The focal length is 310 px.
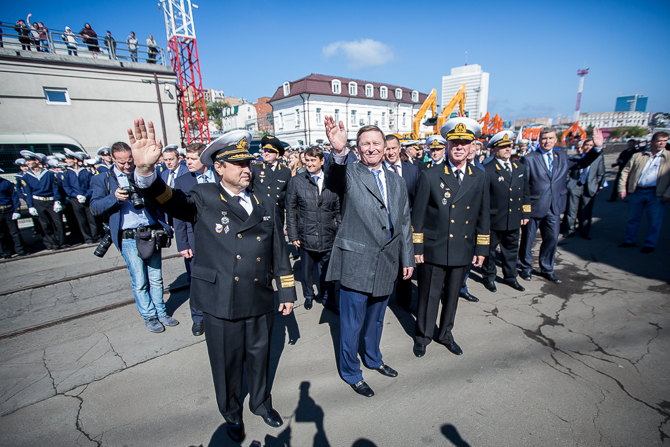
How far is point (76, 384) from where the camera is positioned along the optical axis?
319 cm

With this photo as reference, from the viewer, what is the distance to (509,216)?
4.81 metres

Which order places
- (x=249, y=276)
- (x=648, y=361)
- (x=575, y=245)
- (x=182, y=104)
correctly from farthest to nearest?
1. (x=182, y=104)
2. (x=575, y=245)
3. (x=648, y=361)
4. (x=249, y=276)

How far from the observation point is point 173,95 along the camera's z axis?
1798 centimetres

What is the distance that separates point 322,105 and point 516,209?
3436 centimetres

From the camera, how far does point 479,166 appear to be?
536 cm

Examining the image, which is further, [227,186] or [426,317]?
[426,317]

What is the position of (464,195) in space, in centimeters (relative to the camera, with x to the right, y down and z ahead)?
(134, -29, 322)

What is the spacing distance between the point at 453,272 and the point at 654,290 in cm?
391

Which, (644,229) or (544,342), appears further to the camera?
(644,229)

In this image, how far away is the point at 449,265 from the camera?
10.6 ft

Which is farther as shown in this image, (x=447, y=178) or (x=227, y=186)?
(x=447, y=178)

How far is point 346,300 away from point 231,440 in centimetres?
146

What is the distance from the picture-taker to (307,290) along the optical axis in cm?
462

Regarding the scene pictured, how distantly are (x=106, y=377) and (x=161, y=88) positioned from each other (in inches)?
731

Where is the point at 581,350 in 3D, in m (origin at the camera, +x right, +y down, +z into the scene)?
(2.75, 1.41, 3.44)

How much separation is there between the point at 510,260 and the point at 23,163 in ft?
37.4

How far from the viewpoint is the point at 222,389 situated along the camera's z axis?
246 cm

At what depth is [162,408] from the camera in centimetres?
281

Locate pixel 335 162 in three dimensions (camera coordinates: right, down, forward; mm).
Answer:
(8, -483, 2459)

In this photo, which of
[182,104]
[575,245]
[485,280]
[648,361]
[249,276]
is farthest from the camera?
[182,104]

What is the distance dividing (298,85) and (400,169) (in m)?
35.1

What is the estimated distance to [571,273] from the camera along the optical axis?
5.52 metres
